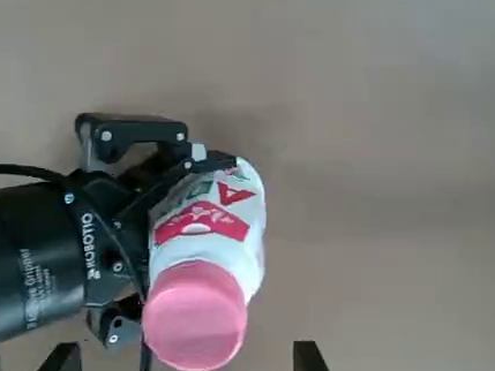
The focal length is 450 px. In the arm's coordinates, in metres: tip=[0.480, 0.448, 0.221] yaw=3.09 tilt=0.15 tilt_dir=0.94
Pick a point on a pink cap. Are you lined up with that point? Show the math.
Pink cap: at (195, 319)
Where the gripper would land: (195, 331)
Gap right in the image ≈ 0.000 m
Gap up in the image ≈ 0.005 m
Image right, in the arm's axes = (cos(yaw), sin(yaw)) = (cos(3.09), sin(3.09)) = (-0.999, 0.052)
Image up, in the arm's axes = (-sin(yaw), cos(yaw)) = (-0.052, -0.999)
Move = gap right · image right + gap up · image up = 0.000 · (-0.999, 0.052) + 0.005 · (-0.052, -0.999) = (0.000, -0.005) m
New position = tip + move = (0.480, 0.448) + (0.000, -0.005) = (0.480, 0.443) m
Distance to move = √(0.000² + (-0.005)²) = 0.005 m
Lined up (within 0.02 m)? 0.005 < 0.02, so yes
